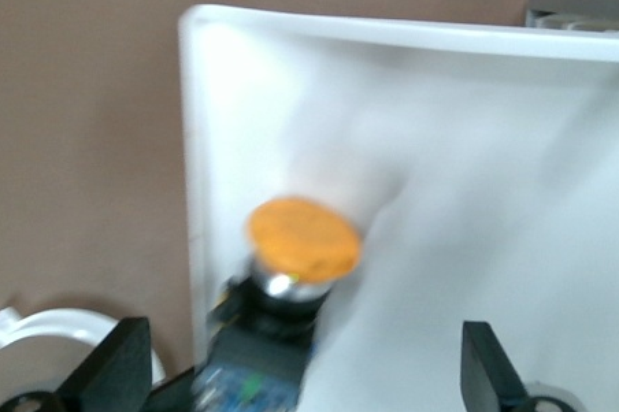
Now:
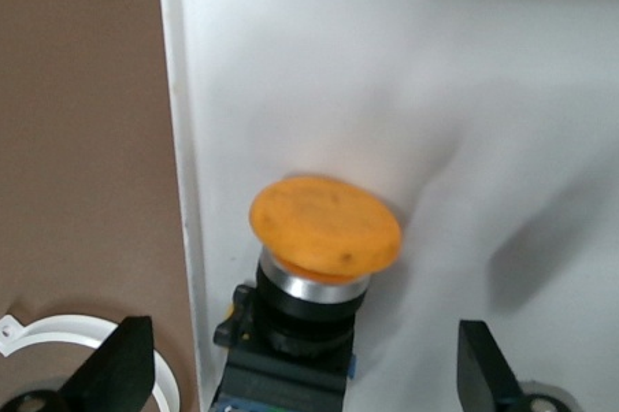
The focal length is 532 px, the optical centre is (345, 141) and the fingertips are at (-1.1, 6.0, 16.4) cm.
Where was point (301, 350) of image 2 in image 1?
[276, 333]
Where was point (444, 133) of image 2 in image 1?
[395, 174]
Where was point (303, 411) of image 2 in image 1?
[275, 378]
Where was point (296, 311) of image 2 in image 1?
[274, 304]
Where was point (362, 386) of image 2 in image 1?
[319, 361]
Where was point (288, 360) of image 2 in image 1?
[266, 340]
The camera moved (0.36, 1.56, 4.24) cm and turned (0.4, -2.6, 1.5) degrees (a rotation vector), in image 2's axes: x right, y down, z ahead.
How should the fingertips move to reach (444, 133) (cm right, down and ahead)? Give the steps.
Same point in image 1: (395, 174)
Lens distortion: small
With the camera's turn undone = (395, 174) rotated by (-0.4, 2.6, -1.5) degrees = (420, 176)
Shift in y = 176 − 133 = 43 px
Pixels from centre = 176 − 141 = 35 px
Depth = (focal length × move down − pixels from centre × move ahead) ÷ shift = (532 × 1.56 − 35 × 4.24) ÷ 43 = (829.92 − 148.4) ÷ 43 = 681.52 ÷ 43 = 15.8 cm
Right of the camera = (x − centre x) × depth ÷ focal length = (444 − 345) × 15.8 ÷ 532 = 2.9 cm
Down from the camera = (y − centre y) × depth ÷ focal length = (133 − 141) × 15.8 ÷ 532 = -0.2 cm
Offset = (right, down, depth) − fingertips = (2.9, -0.2, 15.8) − (-1.1, 6.0, 16.4) = (4.0, -6.2, -0.6) cm
If I closed now, would that point be between the fingertips? no
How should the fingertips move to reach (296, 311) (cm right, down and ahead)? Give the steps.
Same point in image 1: (274, 304)
Lens distortion: small
With the camera's turn undone = (274, 304) rotated by (-0.4, 2.6, -1.5) degrees = (303, 309)
Shift in x = 303 − 296 = 7 px, too small to triangulate
Estimated depth ≈ 16.3 cm
Right of the camera = (x − centre x) × depth ÷ focal length = (296 − 345) × 16.3 ÷ 532 = -1.5 cm
Down from the camera = (y − centre y) × depth ÷ focal length = (311 − 141) × 16.3 ÷ 532 = 5.2 cm
Offset = (right, down, depth) − fingertips = (-1.5, 5.2, 16.3) − (-1.1, 6.0, 16.4) = (-0.4, -0.8, -0.1) cm
If I closed now, would that point be between the fingertips? yes
